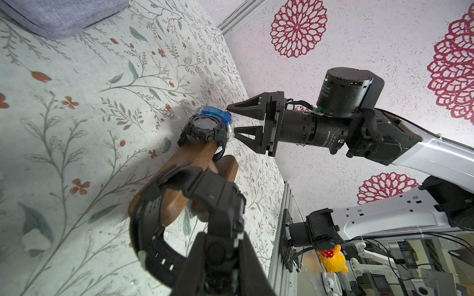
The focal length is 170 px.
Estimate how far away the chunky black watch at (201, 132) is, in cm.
24.0
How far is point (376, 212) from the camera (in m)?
0.404
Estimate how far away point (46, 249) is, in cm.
11.1
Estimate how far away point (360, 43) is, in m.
0.616
